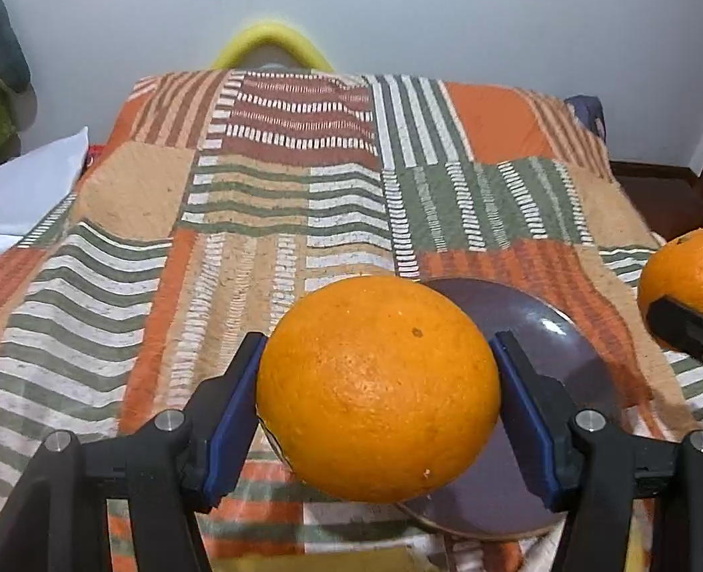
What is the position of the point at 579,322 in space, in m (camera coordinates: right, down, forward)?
(0.187, 0.035, 0.302)

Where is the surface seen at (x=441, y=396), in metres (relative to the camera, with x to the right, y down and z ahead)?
(0.019, 0.024, 0.086)

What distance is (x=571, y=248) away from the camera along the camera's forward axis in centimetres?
36.1

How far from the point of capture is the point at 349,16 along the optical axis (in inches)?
40.48

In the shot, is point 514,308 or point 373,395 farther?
point 514,308

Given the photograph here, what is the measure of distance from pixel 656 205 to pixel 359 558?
193.1 cm

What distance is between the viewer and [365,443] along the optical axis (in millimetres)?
84

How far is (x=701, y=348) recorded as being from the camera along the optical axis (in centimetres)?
11.3

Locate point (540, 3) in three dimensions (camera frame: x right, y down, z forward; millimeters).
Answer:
(614, -914, 1001)

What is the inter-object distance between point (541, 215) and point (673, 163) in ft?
6.497

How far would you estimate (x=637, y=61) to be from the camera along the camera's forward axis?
3.773ft

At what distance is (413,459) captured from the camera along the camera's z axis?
0.084 meters

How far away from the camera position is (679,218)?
54.72 inches

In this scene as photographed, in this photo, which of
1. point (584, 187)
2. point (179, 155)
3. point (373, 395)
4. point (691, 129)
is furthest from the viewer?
point (691, 129)

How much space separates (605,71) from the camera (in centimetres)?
119.1

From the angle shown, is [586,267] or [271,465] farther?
[586,267]

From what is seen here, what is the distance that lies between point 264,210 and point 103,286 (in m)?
0.161

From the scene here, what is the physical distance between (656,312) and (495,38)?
51.41 inches

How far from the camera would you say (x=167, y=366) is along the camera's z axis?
24.5 centimetres

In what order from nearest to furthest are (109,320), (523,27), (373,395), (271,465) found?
1. (373,395)
2. (271,465)
3. (109,320)
4. (523,27)

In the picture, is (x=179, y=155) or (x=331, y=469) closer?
(x=331, y=469)

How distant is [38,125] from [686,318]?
67.81 inches

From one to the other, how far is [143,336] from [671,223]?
75.17 inches
